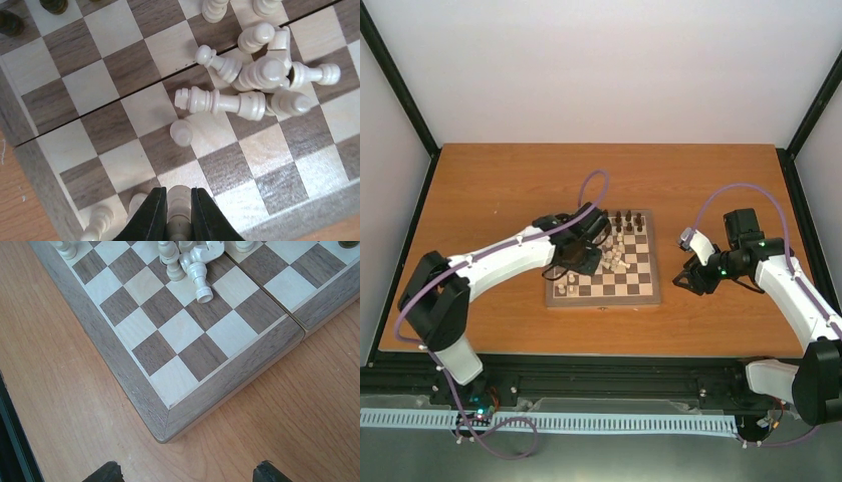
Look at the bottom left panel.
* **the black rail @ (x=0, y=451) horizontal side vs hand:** left
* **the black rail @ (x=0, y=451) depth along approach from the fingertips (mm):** 130
